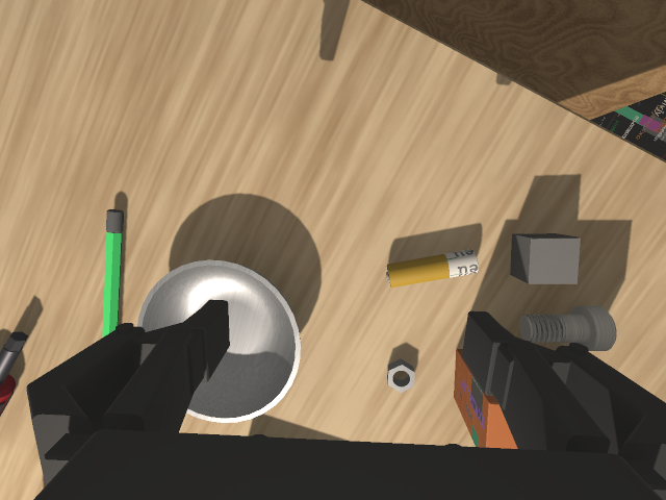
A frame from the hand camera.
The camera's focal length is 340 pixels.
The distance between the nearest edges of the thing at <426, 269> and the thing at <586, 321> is 3.6 centimetres.
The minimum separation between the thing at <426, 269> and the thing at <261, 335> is 5.8 centimetres.
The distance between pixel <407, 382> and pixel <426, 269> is 7.4 centimetres.
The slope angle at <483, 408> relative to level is 89 degrees.
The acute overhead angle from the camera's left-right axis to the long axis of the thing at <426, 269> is 11 degrees.
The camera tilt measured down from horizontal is 80 degrees.
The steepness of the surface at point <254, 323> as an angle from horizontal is 0 degrees.
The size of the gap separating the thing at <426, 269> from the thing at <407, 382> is 4.9 centimetres.
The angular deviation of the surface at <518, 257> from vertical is 0 degrees.
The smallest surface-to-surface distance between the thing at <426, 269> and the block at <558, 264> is 2.2 centimetres.
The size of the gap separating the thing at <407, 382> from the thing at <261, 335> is 5.6 centimetres.
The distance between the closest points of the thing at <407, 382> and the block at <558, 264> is 8.2 centimetres.
